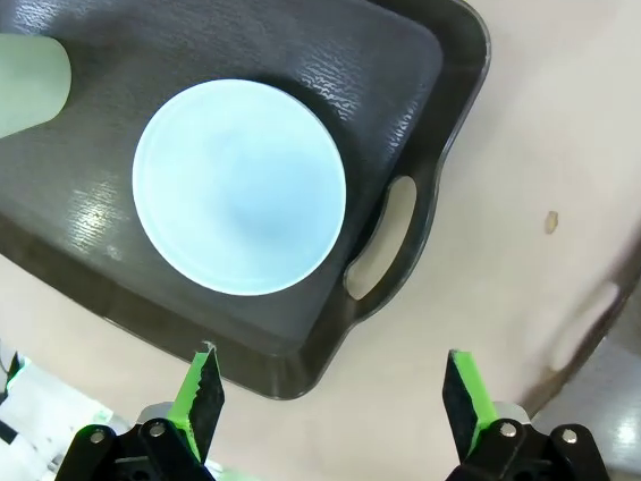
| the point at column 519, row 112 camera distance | 22 cm |
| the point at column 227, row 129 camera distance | 19 cm |
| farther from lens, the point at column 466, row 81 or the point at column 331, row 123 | the point at column 331, row 123 |
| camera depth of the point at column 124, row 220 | 28 cm |
